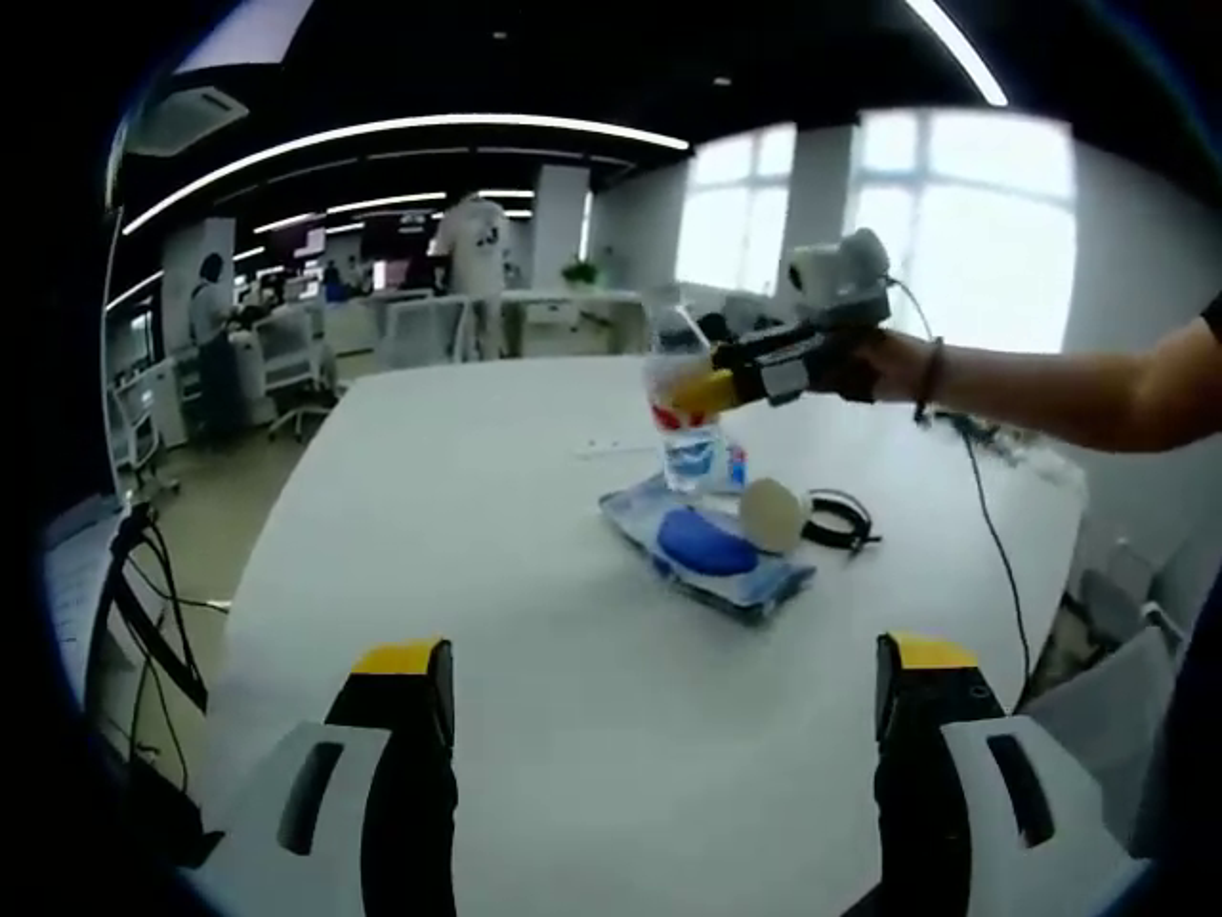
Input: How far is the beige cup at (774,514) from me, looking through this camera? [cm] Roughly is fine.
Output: 41
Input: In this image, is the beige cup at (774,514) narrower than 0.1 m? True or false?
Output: true
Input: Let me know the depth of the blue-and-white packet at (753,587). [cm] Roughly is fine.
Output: 35
